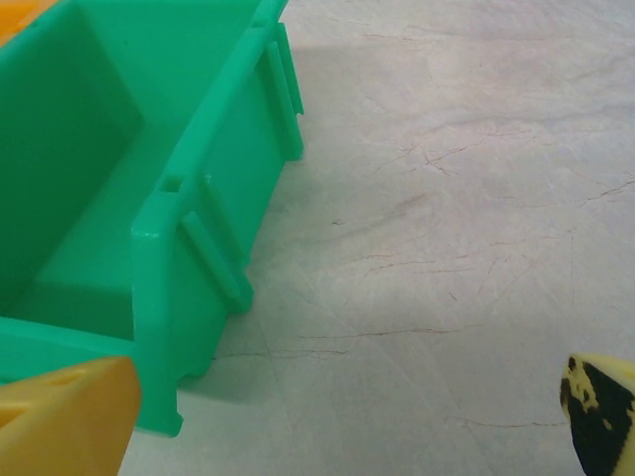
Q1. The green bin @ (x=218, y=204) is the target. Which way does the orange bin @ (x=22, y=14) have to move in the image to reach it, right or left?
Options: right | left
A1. right

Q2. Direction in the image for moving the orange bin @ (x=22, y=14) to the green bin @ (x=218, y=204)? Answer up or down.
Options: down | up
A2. down

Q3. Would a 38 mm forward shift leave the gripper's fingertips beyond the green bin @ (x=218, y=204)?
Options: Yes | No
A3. No

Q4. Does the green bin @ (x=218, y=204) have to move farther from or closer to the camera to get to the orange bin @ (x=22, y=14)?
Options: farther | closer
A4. farther

